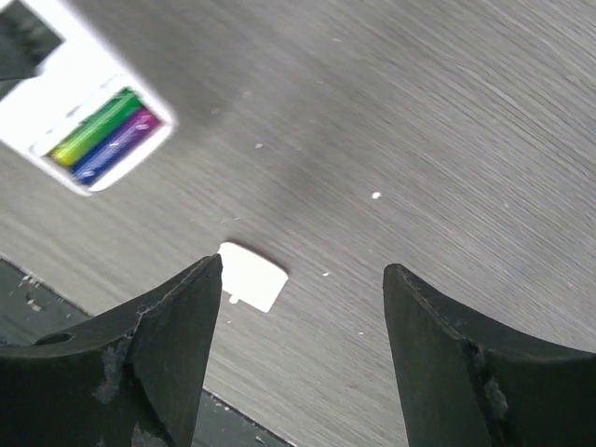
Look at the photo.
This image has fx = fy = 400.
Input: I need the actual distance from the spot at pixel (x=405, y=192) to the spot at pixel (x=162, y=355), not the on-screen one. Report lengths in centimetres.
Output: 20 centimetres
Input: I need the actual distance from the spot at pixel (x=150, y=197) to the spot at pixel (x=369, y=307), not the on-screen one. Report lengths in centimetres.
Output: 17 centimetres
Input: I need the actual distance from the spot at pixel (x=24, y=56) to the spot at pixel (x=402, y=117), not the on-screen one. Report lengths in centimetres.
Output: 19 centimetres
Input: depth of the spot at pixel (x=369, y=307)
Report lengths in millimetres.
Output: 274 millimetres
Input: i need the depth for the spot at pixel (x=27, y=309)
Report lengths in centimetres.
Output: 30 centimetres
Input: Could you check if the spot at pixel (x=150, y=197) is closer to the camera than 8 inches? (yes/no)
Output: no
